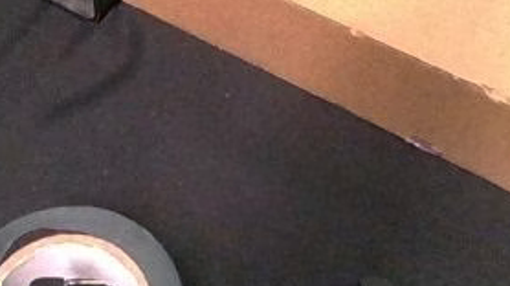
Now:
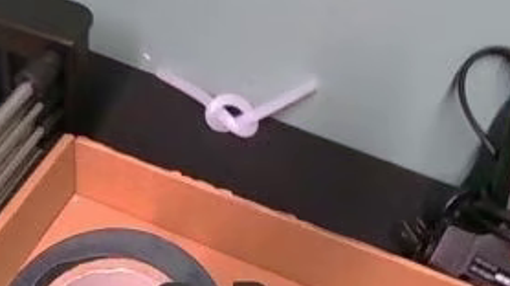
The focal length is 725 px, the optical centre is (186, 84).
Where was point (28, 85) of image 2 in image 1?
out of view
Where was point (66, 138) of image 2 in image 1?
out of view
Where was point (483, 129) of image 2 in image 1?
out of view
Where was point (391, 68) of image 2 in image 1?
out of view
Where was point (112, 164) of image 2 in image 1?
out of view
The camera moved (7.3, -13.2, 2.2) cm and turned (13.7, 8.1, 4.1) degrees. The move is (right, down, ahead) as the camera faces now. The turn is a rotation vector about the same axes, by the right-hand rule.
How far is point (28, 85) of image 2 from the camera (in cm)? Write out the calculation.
Same point in image 1: out of view, so can't triangulate
Depth by eye ≈ 31.6 cm
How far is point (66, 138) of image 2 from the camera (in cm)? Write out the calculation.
Same point in image 1: out of view, so can't triangulate
Depth by eye ≈ 34.5 cm
